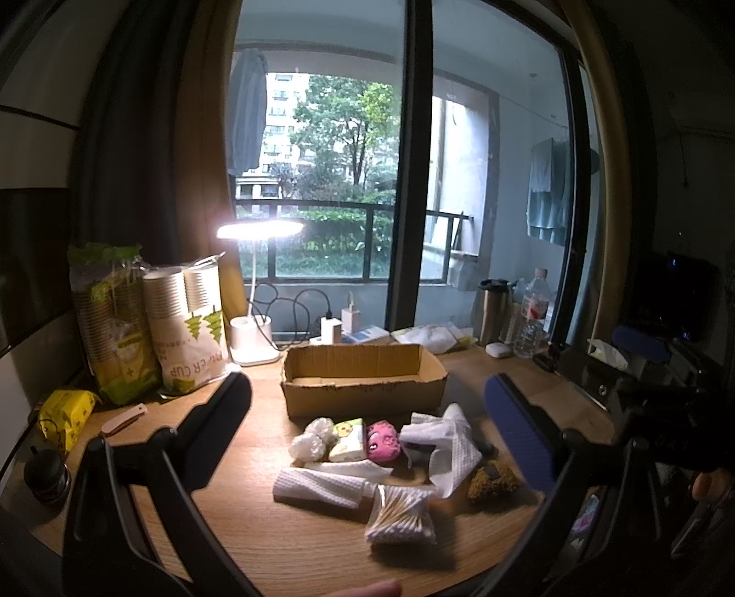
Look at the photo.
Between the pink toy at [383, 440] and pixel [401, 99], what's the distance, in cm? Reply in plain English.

The Euclidean distance from the pink toy at [383, 440] to pixel [401, 99] measures 85.8 centimetres.

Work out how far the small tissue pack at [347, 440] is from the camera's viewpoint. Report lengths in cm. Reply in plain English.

The camera sees the small tissue pack at [347, 440] at a depth of 33.1 centimetres.

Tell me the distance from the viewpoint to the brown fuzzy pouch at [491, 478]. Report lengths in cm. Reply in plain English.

Relative to the camera, the brown fuzzy pouch at [491, 478] sits at a depth of 26.4 centimetres.

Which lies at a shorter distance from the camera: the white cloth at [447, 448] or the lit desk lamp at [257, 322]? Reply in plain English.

Out of the white cloth at [447, 448] and the lit desk lamp at [257, 322], closest to the camera is the white cloth.

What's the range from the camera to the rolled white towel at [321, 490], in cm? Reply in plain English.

From where the picture was taken, the rolled white towel at [321, 490] is about 26.0 centimetres away.

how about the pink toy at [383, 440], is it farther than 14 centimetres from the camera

yes

